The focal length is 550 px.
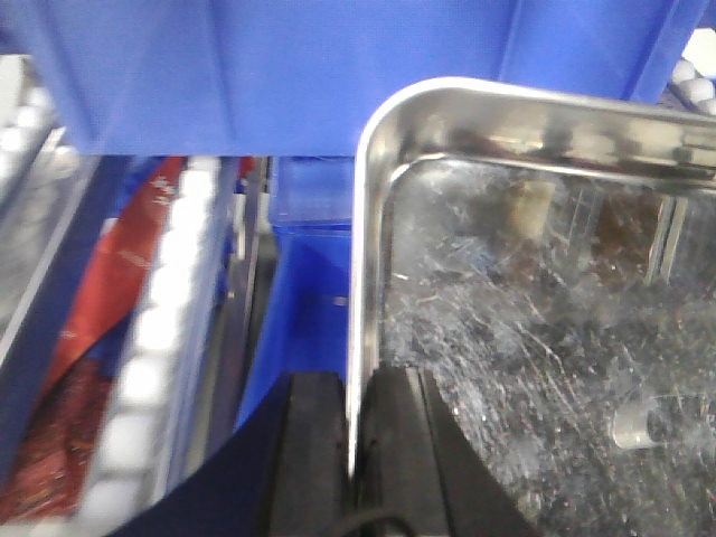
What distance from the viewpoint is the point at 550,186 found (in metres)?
0.180

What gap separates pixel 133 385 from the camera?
0.312 m

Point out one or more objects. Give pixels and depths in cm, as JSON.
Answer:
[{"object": "scratched silver tray", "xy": [538, 336], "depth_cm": 15.7}]

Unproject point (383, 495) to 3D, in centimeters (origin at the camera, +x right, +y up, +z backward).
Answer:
(0.5, -3.5, -7.9)

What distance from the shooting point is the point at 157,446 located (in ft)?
0.953

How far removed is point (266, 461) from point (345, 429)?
19 mm

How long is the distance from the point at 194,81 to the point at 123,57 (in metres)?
0.043

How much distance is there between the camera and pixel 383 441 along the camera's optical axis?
0.091m

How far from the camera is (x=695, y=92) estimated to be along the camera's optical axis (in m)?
0.585

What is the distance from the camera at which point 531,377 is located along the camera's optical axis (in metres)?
0.154

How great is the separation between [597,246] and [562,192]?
2.0 centimetres

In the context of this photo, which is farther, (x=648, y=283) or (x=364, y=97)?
(x=364, y=97)

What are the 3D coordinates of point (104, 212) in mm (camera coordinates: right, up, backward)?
(-184, 24, -428)

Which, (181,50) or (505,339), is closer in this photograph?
(505,339)

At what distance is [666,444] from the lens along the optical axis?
0.577 ft

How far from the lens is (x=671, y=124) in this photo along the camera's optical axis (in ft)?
0.671

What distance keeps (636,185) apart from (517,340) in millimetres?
81

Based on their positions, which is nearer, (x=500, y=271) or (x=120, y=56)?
(x=500, y=271)
